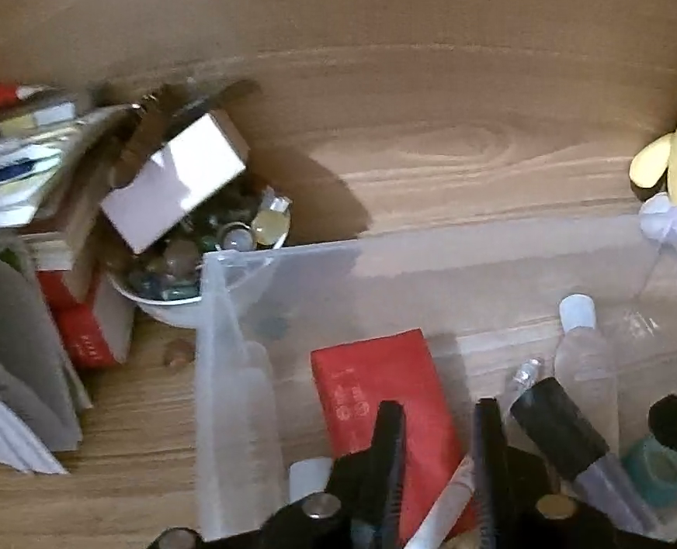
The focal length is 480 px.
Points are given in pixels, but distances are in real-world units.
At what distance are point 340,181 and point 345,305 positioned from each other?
11.6cm

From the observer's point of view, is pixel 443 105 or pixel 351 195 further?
pixel 351 195

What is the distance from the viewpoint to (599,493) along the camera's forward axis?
15.8cm

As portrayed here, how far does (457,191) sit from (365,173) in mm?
72

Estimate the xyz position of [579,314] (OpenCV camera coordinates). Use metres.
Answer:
(0.135, 0.022, 0.245)

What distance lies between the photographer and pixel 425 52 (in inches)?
10.57

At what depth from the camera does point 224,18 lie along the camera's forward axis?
0.239 meters

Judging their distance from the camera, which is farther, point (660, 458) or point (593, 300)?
point (593, 300)

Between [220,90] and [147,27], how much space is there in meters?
0.062

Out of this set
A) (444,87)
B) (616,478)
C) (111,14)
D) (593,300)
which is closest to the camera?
(616,478)

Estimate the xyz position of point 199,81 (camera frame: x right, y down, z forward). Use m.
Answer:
(-0.087, -0.113, 0.260)

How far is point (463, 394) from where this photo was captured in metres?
0.236

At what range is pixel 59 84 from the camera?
0.239 meters

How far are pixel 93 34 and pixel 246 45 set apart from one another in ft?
0.312

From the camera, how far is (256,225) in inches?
9.97

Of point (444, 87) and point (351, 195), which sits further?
point (351, 195)

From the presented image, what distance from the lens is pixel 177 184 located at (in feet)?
0.725

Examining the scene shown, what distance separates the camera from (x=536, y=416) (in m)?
0.184

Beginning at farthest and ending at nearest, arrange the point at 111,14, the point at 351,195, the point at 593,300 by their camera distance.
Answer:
the point at 351,195 → the point at 593,300 → the point at 111,14

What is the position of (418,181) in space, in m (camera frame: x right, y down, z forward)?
(0.055, -0.066, 0.329)

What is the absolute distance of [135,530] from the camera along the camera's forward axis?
0.190 meters

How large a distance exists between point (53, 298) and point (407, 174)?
0.779 ft

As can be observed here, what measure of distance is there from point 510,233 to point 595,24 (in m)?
0.181
